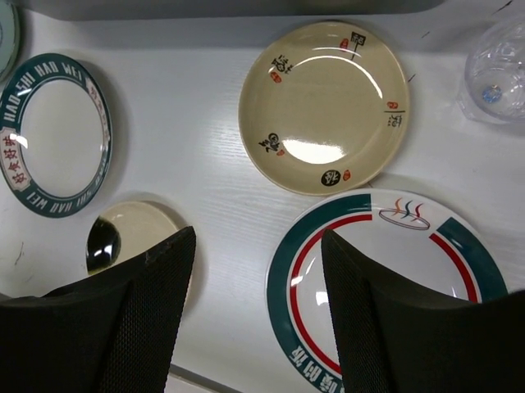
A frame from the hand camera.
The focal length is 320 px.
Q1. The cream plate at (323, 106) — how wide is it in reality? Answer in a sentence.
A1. For the cream plate at (323, 106), the width is 15cm.

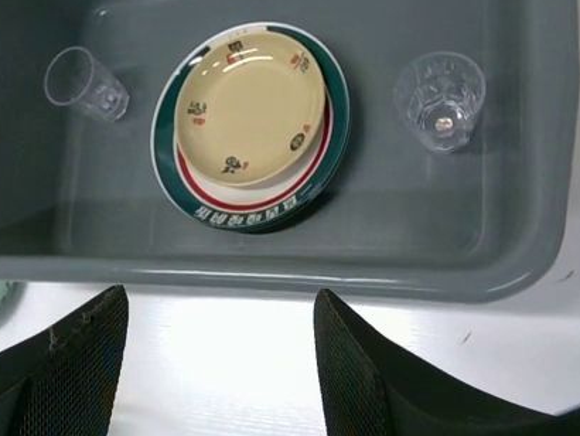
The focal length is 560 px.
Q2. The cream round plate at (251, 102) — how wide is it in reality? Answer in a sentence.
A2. For the cream round plate at (251, 102), the width is 15cm.

